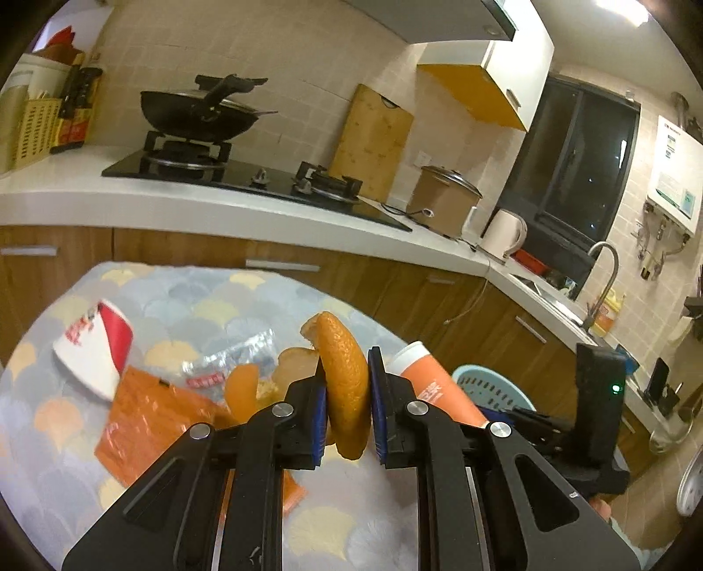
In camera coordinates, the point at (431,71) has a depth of 87.5 centimetres.
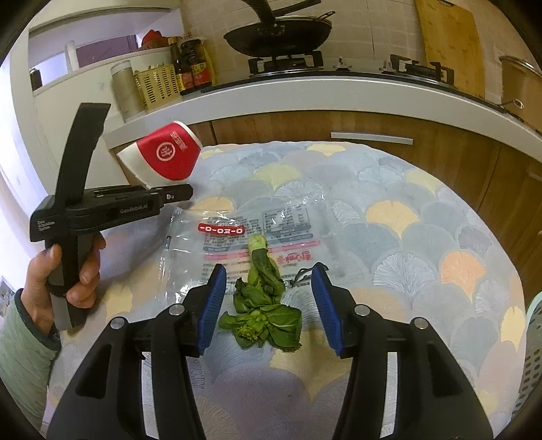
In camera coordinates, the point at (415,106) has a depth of 22.8 centimetres.
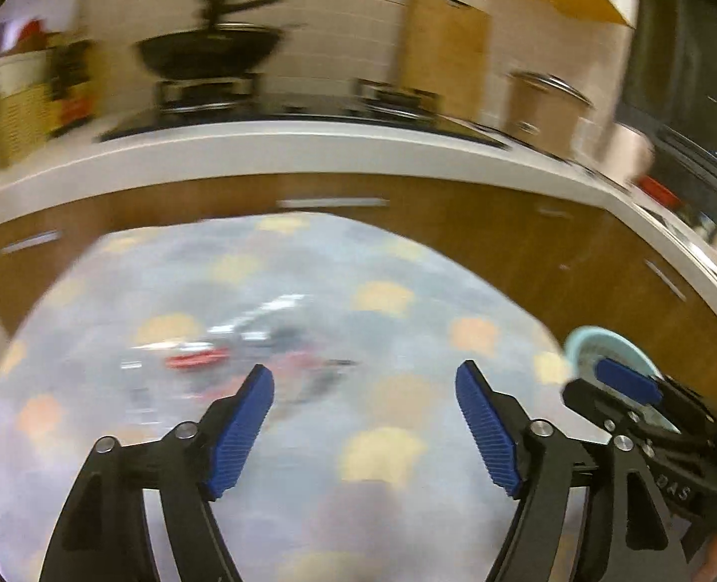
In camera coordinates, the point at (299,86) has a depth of 73.8 centimetres.
